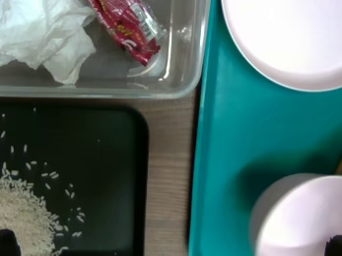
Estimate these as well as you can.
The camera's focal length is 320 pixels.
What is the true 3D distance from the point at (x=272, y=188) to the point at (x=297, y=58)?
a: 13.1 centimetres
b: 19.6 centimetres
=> a
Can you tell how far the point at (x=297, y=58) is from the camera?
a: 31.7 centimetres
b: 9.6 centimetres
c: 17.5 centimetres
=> a
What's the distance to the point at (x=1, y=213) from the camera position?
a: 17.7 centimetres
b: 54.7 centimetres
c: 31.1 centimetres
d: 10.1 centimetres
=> c
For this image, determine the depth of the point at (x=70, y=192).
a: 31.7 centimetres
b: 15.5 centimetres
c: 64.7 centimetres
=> a
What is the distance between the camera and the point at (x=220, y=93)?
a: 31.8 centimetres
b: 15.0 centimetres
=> a
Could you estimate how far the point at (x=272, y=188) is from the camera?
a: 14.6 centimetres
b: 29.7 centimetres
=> b
